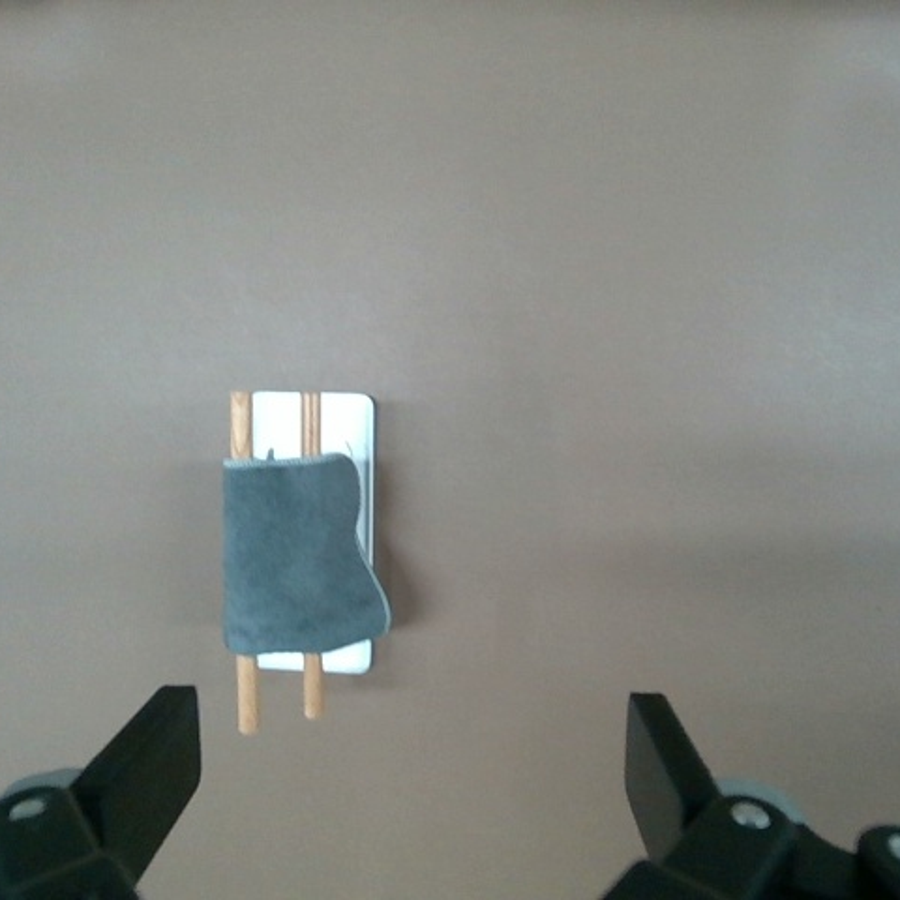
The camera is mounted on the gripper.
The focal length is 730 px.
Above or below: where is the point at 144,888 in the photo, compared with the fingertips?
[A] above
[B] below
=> B
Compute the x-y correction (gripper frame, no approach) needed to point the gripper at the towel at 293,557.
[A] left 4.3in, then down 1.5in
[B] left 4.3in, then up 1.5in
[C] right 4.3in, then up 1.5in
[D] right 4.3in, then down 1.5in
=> A
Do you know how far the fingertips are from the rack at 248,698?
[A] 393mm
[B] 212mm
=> A
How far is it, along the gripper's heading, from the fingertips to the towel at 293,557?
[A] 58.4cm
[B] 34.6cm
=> B
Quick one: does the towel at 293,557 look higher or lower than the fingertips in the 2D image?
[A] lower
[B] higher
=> B
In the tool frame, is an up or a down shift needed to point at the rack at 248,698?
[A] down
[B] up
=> A
